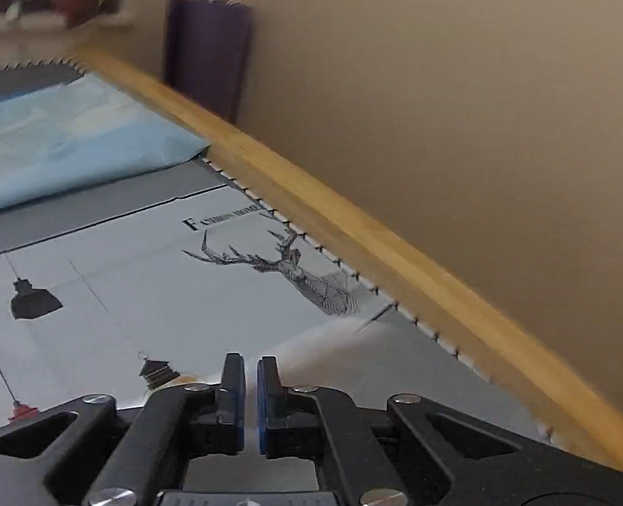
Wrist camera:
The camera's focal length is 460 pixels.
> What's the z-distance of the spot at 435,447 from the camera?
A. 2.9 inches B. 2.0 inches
A. 2.9 inches
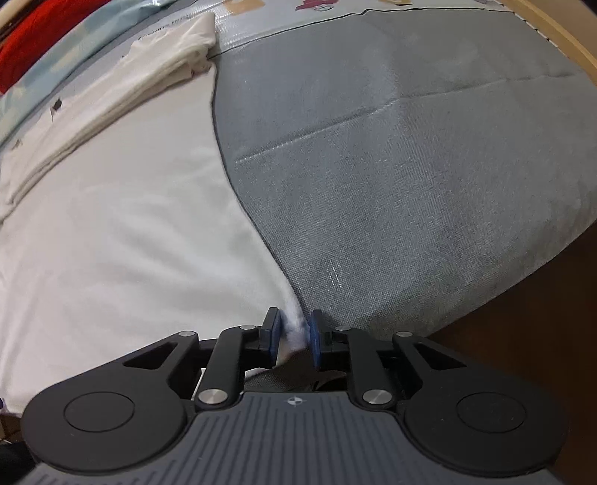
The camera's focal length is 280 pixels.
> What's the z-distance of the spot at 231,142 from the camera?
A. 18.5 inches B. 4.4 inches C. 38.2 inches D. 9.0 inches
D. 9.0 inches
